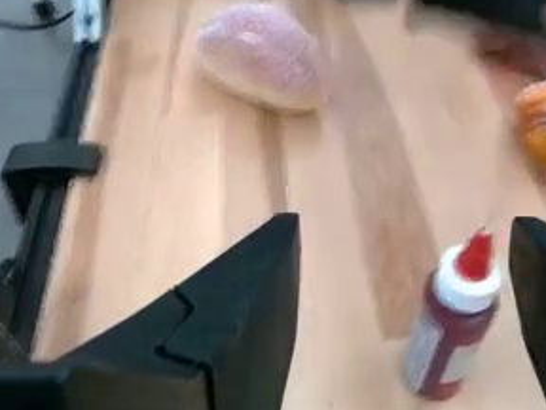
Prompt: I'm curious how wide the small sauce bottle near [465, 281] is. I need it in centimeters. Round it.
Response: 3 centimeters

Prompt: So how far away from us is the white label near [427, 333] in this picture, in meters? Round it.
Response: 0.29 meters

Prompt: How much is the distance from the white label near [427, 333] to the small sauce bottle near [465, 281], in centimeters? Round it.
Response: 4 centimeters

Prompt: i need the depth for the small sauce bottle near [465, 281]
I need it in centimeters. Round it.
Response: 26 centimeters

